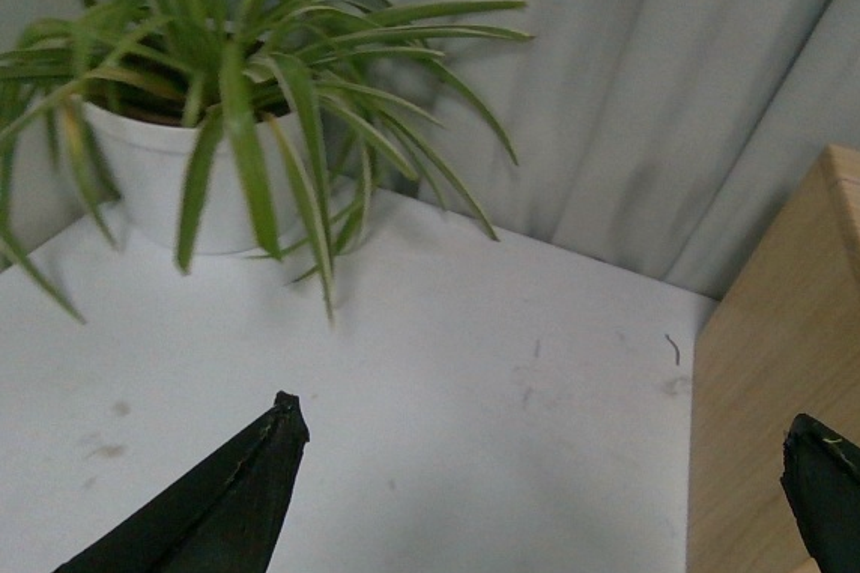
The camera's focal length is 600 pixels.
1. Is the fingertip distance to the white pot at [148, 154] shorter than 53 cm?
Yes
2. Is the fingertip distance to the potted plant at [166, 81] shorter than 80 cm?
Yes
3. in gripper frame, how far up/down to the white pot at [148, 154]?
Down: 5.8 cm
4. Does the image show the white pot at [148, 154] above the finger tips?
Yes
